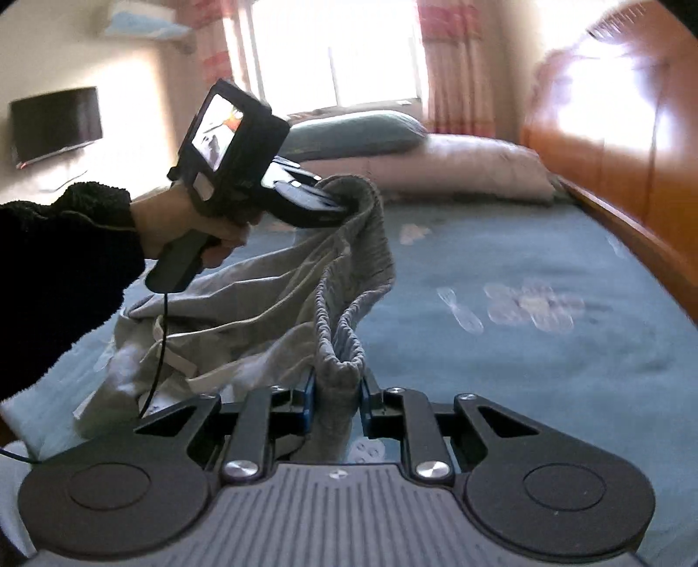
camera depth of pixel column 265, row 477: 2 inches.
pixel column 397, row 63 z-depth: 78 inches.
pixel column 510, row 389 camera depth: 11 inches.
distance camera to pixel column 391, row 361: 14 inches.
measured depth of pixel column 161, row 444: 2 inches.
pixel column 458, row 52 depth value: 64 inches.
